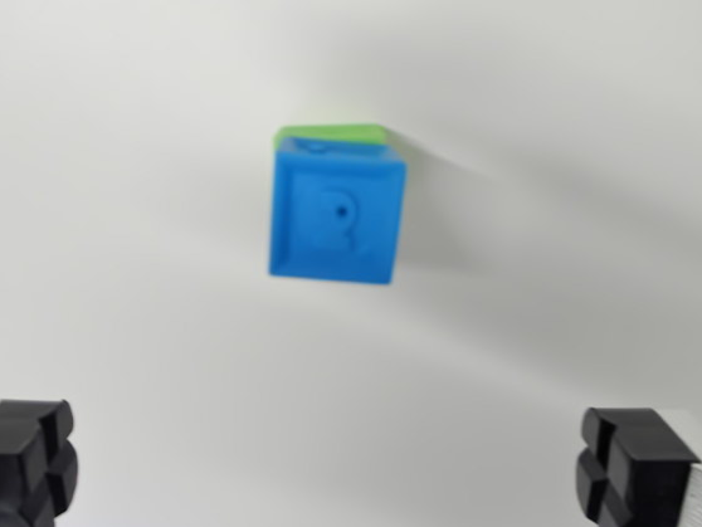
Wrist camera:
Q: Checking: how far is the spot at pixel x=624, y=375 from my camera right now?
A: Approx. 15.8 in.
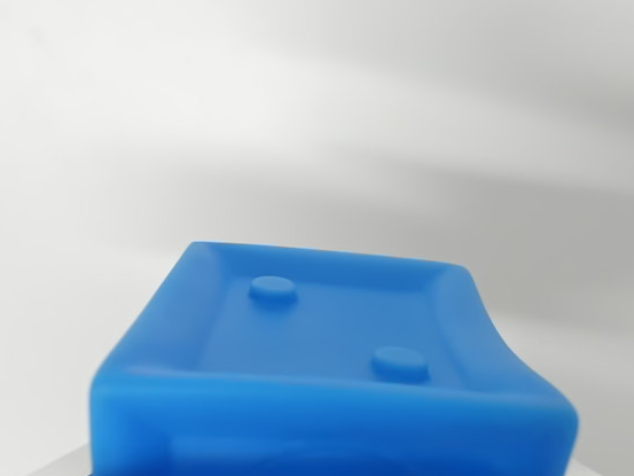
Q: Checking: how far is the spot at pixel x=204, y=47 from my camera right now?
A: Approx. 8.4 in.
